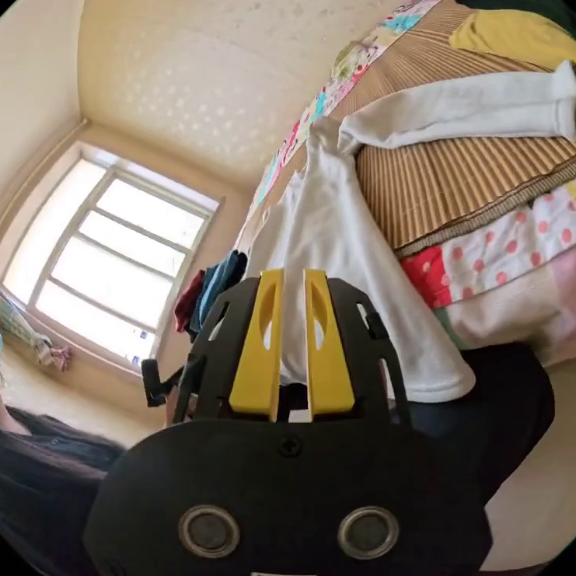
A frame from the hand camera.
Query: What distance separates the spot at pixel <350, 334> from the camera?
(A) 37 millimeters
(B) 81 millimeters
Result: (B) 81 millimeters
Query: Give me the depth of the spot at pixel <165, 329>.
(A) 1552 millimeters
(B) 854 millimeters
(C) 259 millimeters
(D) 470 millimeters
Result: (A) 1552 millimeters
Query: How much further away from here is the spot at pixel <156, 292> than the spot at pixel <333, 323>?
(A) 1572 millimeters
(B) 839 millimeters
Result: (A) 1572 millimeters
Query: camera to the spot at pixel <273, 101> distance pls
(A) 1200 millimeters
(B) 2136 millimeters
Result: (A) 1200 millimeters
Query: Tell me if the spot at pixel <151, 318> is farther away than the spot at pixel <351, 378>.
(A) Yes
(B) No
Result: (A) Yes
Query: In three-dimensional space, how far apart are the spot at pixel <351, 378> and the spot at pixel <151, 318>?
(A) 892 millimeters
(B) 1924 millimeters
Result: (B) 1924 millimeters
